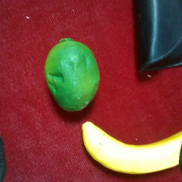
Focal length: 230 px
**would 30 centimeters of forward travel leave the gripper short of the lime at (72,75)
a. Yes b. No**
b

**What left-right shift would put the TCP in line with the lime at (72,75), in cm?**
left by 1.6 centimeters

